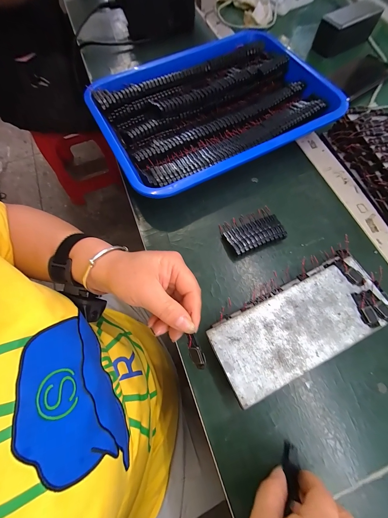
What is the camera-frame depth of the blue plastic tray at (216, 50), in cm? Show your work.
Edges: (130, 185), (341, 90)
Actual size across the line of sight: about 38.0 cm
Size in the image = sqrt((341 - 130)^2 + (185 - 90)^2) = 231 px
Focal length: about 220 px
Depth = focal length * actual size / size in the image = 220 * 38.0 / 231 = 36.2 cm
